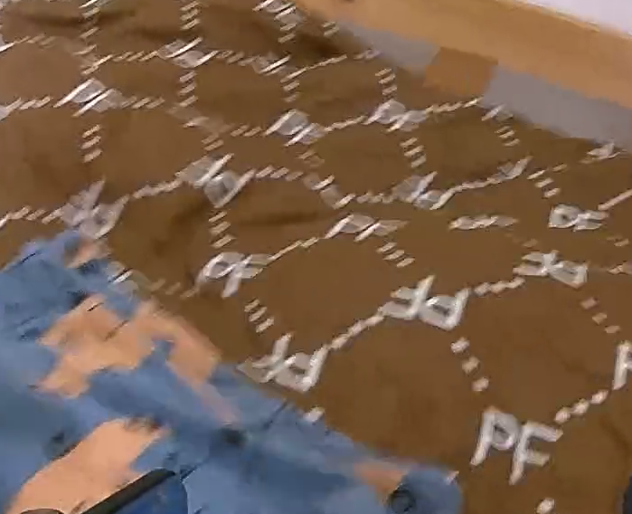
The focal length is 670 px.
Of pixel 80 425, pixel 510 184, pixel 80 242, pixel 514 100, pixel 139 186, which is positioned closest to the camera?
pixel 80 425

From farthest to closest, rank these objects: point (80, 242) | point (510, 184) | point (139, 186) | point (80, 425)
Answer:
point (510, 184), point (139, 186), point (80, 242), point (80, 425)

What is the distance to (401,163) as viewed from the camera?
44.6 cm

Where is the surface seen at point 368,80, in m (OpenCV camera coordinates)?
(0.037, -0.131, 0.487)

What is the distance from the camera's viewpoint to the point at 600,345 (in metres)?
0.270

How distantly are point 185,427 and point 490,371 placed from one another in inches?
5.00

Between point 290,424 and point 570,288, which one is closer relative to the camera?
point 290,424

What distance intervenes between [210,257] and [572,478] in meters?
0.203

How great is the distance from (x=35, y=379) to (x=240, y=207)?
0.593 feet

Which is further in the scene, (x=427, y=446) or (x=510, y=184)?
(x=510, y=184)

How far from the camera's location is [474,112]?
482mm

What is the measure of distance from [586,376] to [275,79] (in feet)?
1.019

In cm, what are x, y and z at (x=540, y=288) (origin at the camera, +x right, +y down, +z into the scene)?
(10.4, 1.4, 30.1)

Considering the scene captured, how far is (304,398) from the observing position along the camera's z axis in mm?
257

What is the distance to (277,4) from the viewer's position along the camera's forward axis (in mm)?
515

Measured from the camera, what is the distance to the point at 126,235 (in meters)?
0.351

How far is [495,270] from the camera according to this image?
31.2cm

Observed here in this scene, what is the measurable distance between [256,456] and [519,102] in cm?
40.6

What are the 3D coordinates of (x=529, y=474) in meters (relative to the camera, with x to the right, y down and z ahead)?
(0.080, 0.082, 0.238)

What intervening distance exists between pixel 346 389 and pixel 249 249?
0.112 meters

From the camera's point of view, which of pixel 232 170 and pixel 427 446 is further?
pixel 232 170

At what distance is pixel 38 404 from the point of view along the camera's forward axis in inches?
7.94

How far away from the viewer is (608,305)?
29.4cm
